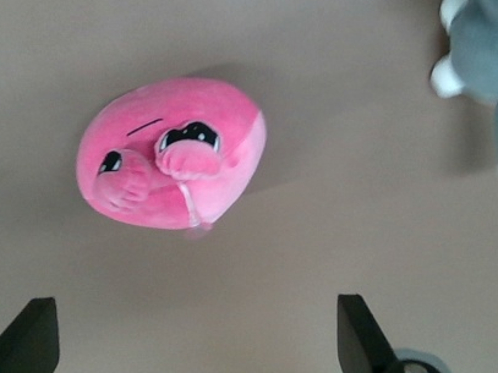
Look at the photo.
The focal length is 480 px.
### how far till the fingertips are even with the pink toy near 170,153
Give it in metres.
0.198 metres.

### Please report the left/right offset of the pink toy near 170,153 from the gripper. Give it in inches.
Left 1.2 inches.

